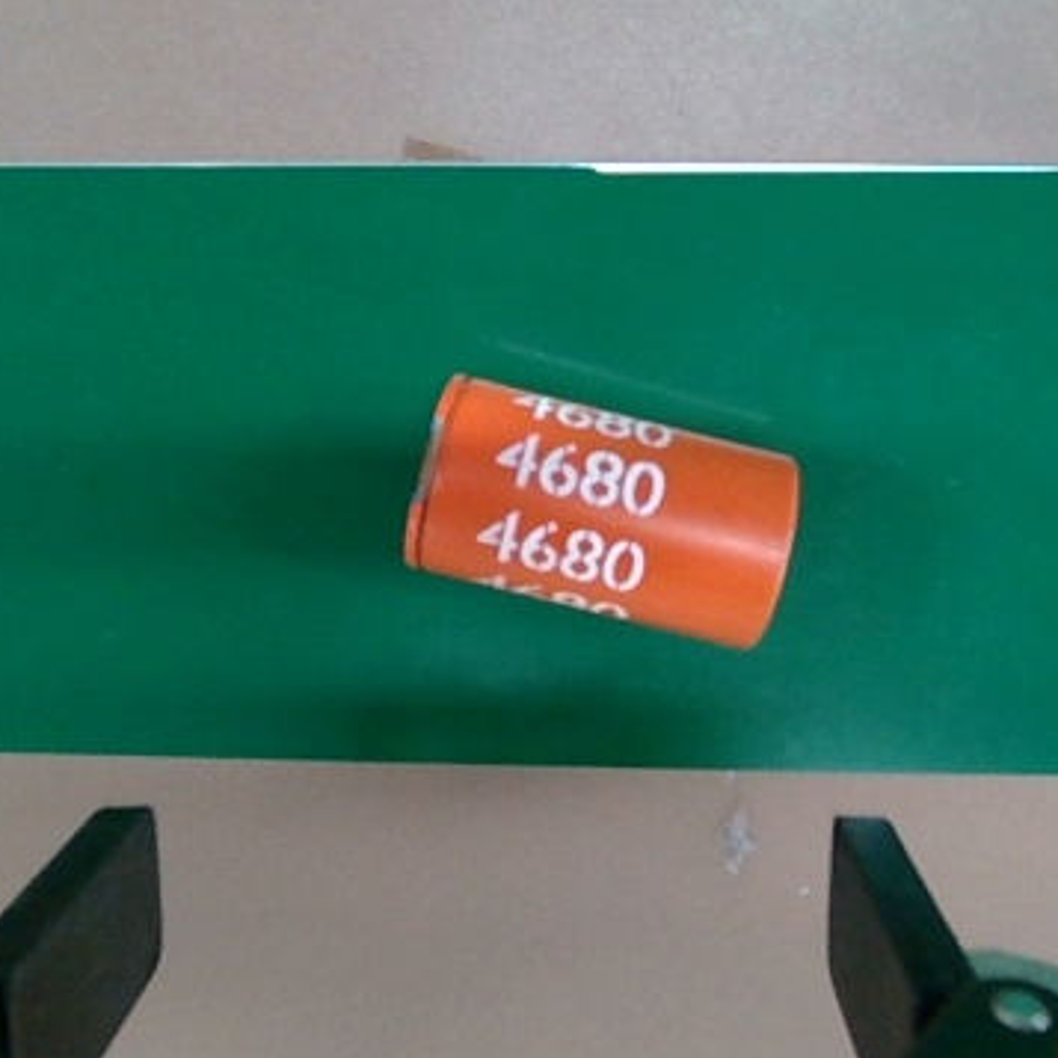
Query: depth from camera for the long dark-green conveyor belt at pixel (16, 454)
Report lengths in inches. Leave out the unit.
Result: 11
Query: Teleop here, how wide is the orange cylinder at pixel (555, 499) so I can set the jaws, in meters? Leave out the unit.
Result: 0.04
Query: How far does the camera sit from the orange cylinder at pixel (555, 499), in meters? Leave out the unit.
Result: 0.22
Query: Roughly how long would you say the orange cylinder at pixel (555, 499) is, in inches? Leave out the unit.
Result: 3
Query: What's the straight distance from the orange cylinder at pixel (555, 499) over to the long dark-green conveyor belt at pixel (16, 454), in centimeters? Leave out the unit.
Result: 15
